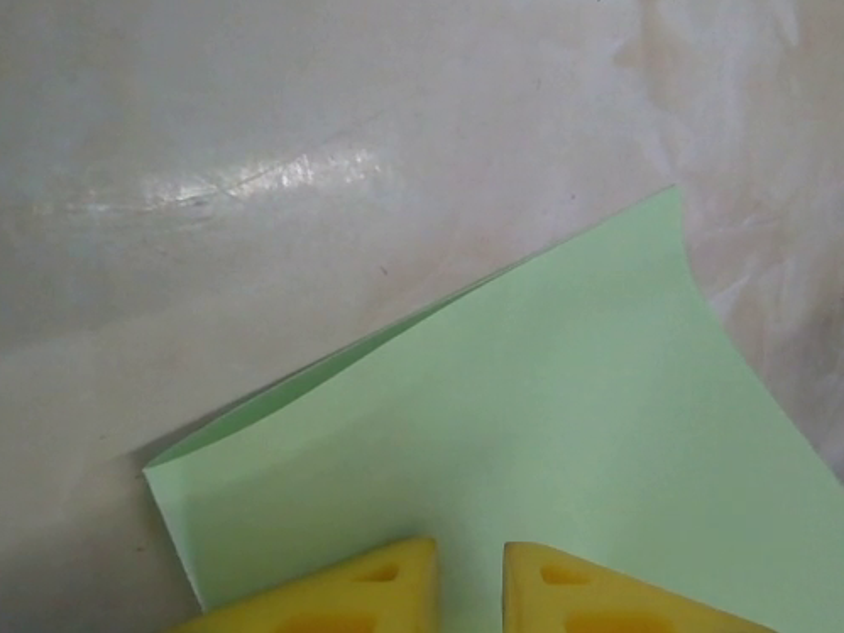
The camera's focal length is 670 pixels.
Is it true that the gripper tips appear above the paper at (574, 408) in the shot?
no
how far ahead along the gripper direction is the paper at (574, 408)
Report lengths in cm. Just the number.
2.5
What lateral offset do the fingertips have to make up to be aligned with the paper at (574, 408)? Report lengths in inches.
right by 0.7
